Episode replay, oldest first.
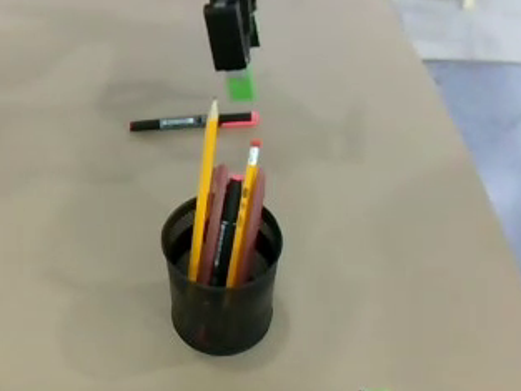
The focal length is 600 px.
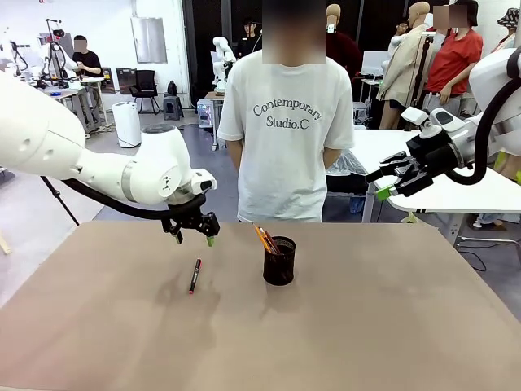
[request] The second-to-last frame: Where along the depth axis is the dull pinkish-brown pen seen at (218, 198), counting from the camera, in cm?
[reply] 42.1 cm
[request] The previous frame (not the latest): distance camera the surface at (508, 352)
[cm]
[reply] 47.0 cm
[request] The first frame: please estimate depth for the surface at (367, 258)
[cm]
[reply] 52.6 cm
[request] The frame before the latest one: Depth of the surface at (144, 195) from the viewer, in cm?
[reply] 56.1 cm
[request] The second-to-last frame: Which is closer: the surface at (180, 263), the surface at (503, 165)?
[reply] the surface at (180, 263)
